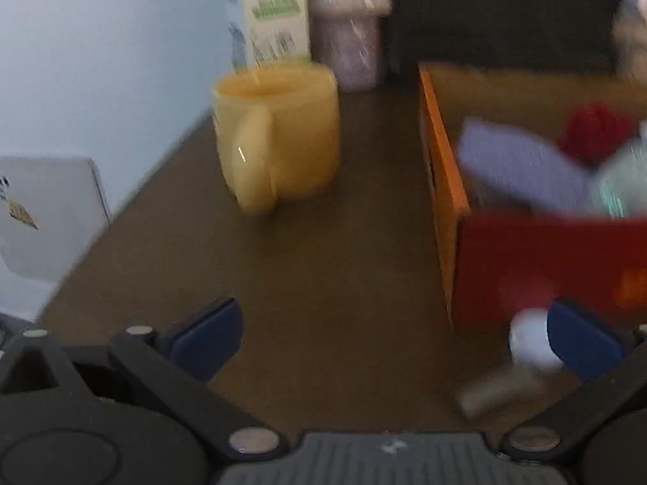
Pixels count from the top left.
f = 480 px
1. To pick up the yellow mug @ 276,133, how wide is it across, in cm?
9.4 cm, roughly.
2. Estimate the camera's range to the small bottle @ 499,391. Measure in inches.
I'd say 7.8 in.
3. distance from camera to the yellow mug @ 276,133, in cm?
The camera is 31.8 cm from the yellow mug @ 276,133.
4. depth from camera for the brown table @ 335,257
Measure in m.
Roughly 0.293 m.
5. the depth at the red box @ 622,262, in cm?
That's 21.7 cm.
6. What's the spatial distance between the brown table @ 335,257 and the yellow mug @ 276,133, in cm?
Best guess: 9.4 cm.
